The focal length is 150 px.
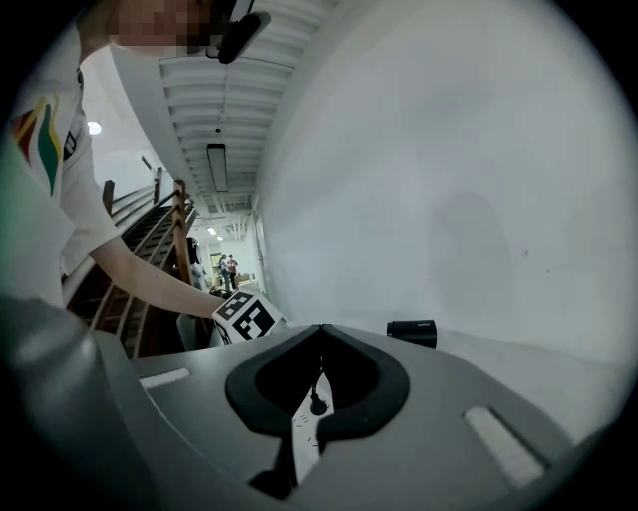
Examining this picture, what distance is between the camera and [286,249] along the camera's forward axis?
1461 millimetres

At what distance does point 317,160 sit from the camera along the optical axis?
0.73 meters

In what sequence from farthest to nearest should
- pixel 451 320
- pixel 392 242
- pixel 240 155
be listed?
pixel 240 155 → pixel 392 242 → pixel 451 320

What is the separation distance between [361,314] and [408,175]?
0.58 meters

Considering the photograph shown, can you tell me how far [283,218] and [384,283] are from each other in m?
1.12

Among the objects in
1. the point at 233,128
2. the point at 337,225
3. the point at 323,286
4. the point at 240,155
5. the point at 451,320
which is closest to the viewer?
the point at 451,320

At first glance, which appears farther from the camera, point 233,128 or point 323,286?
point 233,128

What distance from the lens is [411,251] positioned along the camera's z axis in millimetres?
401

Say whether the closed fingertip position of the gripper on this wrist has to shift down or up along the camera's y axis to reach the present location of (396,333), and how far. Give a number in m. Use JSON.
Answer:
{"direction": "down", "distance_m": 0.149}

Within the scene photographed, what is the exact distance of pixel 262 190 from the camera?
2.08m

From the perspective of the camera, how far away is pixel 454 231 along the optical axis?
289 mm

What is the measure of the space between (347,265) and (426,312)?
37.3cm

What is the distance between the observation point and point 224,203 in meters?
3.11

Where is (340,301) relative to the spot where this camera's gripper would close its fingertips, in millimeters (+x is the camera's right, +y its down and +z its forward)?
(117, 212, 666)

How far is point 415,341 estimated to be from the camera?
0.29m

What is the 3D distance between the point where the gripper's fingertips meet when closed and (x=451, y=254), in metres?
0.39

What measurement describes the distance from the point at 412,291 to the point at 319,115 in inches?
36.27

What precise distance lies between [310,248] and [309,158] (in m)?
0.55

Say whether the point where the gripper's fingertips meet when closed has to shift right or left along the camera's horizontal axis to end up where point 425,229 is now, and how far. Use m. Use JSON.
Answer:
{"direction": "right", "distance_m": 0.288}

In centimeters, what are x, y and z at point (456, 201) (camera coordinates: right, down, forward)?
(31.8, -11.8, 27.1)

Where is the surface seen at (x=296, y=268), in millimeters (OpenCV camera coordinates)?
(-201, 148, 1297)

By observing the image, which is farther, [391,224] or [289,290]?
[289,290]

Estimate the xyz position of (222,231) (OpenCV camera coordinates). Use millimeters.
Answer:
(-3421, -737, 4778)

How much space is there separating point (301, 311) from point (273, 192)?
1.30 meters

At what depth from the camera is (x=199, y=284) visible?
218.6cm

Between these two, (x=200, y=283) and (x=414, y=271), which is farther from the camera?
(x=200, y=283)

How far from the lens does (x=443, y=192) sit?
29.3 cm
